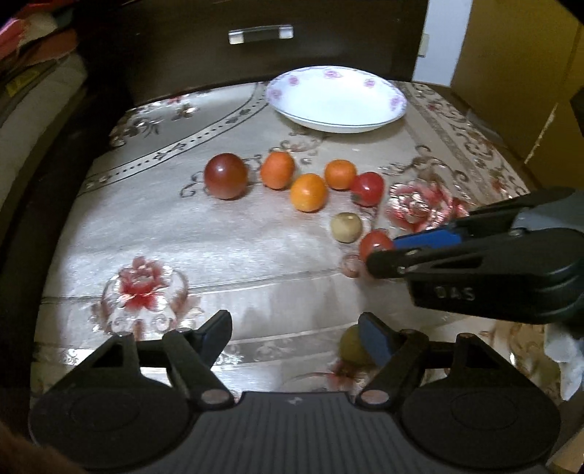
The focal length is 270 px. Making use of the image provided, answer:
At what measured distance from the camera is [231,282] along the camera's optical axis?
199 mm

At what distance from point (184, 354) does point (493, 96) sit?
976 millimetres

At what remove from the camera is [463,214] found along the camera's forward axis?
0.759ft

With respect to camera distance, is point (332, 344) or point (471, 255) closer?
point (471, 255)

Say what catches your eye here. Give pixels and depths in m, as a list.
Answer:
- greenish fruit [350,345]: 0.170 m

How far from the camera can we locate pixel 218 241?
0.718 ft

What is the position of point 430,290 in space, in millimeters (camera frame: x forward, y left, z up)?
(110, -61, -17)

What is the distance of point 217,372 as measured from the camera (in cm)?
16.3

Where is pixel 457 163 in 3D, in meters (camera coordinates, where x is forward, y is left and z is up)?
(0.270, -0.196, 0.106)

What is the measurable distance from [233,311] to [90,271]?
0.479 ft

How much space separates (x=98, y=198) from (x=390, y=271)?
30.5 centimetres

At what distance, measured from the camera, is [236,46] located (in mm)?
307

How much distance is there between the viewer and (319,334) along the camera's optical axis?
0.585ft

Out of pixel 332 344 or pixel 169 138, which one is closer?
pixel 332 344

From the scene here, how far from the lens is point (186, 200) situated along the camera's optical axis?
24.4 cm

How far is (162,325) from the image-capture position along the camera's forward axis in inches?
7.04

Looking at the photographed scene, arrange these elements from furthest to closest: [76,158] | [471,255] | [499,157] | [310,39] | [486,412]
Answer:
[310,39] > [499,157] > [76,158] > [471,255] > [486,412]

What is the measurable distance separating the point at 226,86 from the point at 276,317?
1.195 ft
